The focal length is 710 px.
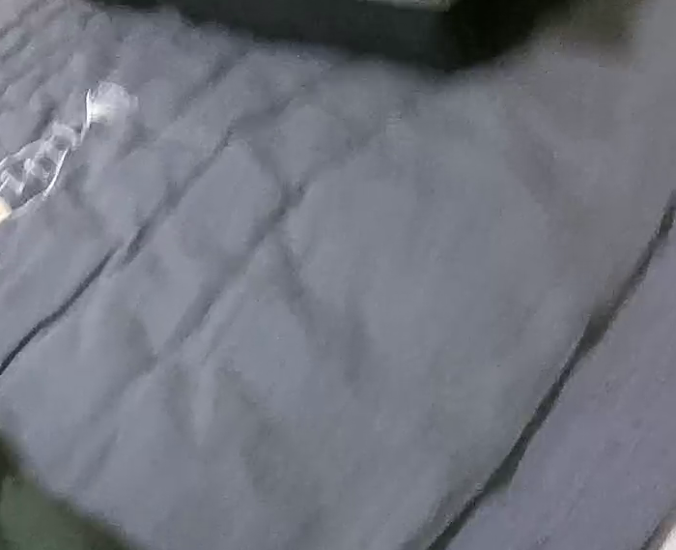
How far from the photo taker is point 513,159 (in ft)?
0.845

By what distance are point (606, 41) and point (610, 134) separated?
2.66 inches

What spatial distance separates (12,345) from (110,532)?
105mm

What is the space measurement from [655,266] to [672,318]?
2.1 centimetres

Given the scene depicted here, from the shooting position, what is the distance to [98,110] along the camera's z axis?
37.1 centimetres

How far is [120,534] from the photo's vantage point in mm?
186

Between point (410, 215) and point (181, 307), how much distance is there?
0.279 feet

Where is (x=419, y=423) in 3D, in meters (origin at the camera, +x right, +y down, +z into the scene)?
(0.023, 0.040, 0.195)

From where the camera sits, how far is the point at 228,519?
0.606ft

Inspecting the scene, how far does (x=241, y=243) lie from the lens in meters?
0.254

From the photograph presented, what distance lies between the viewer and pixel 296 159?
0.918 ft

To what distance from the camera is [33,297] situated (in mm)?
273

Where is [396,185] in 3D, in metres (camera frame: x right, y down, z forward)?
(0.022, -0.032, 0.257)

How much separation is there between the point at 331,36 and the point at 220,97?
6.1 centimetres

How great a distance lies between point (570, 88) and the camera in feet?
0.933

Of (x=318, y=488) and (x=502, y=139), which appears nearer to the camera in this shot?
(x=318, y=488)

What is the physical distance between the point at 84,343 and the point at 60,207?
9.6cm

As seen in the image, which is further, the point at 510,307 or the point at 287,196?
the point at 287,196

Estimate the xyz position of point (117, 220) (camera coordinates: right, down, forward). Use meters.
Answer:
(-0.090, -0.024, 0.289)

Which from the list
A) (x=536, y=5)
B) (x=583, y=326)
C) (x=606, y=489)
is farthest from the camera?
(x=536, y=5)

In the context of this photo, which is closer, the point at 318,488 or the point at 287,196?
the point at 318,488

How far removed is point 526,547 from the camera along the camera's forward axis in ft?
0.578

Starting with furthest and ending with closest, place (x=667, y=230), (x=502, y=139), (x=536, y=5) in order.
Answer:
(x=536, y=5) → (x=502, y=139) → (x=667, y=230)
